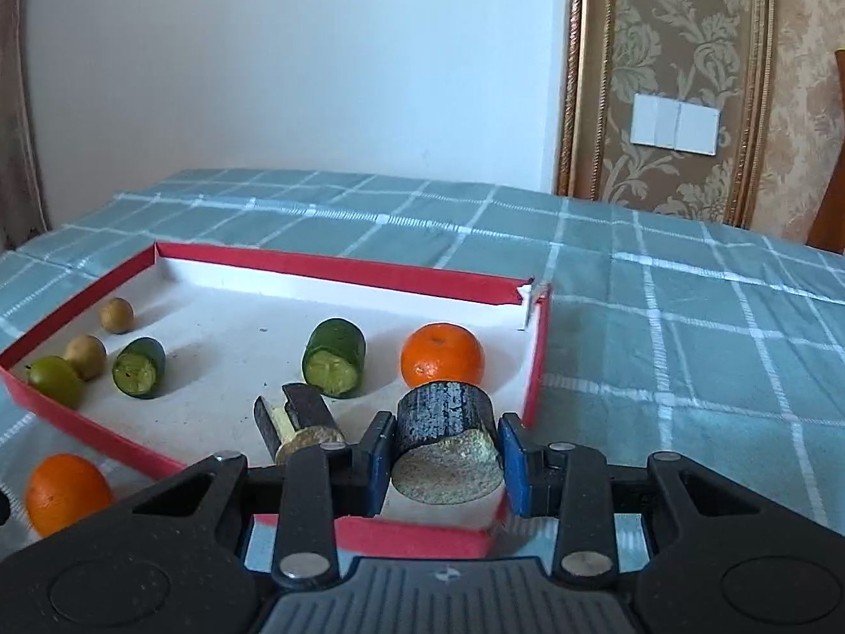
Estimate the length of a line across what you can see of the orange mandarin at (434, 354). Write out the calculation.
True size ≈ 4.2 cm
Opposite edges: (400, 356), (484, 353)
Size in pixels = √((484 − 400)² + (356 − 353)²) = 84 px
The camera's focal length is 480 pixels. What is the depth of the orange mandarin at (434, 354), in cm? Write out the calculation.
Distance from the camera = focal length × true size / size in pixels = 480 × 4.2 / 84 = 24.0 cm
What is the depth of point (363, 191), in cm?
58.8
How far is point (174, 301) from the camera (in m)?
0.329
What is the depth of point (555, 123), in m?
0.753
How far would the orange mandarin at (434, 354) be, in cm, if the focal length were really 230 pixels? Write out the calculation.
Distance from the camera = focal length × true size / size in pixels = 230 × 4.2 / 84 = 11.5 cm
